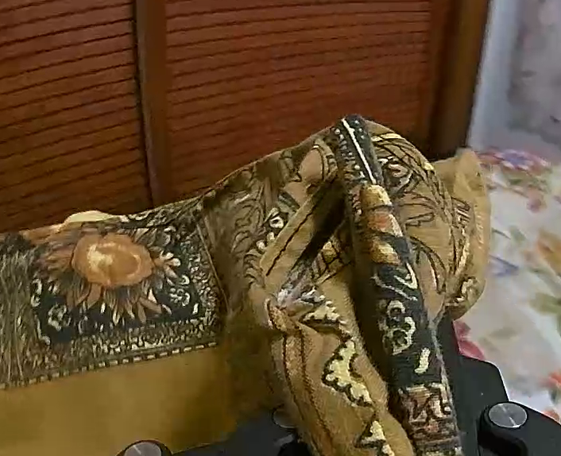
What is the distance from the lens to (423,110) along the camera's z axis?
3.967 feet

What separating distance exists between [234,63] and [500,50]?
148.8 centimetres

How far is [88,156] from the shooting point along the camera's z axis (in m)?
0.809

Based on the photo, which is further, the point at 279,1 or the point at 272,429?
the point at 279,1

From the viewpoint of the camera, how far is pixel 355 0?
934mm

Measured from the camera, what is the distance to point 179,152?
0.893m

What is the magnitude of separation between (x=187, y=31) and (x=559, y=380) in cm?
78.0

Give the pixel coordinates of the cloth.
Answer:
(60, 339)

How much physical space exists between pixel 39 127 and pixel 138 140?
18.5 cm

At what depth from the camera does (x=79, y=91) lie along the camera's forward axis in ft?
2.441

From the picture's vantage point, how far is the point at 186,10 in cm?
76.0

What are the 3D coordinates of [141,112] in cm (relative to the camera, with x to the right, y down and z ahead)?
(-24.3, -19.0, 82.5)

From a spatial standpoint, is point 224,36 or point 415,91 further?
point 415,91

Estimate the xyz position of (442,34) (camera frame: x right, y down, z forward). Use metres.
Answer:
(0.375, -0.469, 1.105)

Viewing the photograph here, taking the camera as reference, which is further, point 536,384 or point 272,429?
point 536,384

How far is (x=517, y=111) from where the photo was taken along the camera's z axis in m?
1.892

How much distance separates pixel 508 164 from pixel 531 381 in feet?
2.125

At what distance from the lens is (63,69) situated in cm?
70.7
